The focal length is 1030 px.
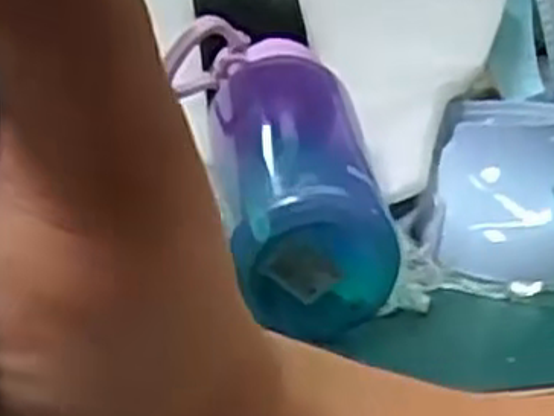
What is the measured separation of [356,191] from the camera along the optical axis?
0.49m

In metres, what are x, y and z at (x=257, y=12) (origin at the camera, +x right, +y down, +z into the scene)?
(-0.015, -0.153, 0.834)

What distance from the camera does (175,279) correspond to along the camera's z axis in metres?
0.15

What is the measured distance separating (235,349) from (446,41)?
0.72m

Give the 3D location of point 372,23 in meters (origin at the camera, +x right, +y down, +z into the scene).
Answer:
(0.077, -0.146, 0.841)

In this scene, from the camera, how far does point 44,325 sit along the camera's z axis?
145 mm

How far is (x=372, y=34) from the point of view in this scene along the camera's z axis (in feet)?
2.77

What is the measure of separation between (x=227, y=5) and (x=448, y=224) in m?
0.29

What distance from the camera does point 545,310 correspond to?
555mm

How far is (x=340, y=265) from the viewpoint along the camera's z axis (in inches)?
19.71

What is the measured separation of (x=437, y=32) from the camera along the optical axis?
848 mm

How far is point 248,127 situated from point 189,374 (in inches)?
18.93

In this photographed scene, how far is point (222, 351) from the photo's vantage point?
0.528 feet

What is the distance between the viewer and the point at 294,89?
61.8cm

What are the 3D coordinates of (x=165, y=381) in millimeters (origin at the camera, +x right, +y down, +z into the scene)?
(-17, 26, 154)

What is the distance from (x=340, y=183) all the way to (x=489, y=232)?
0.16m
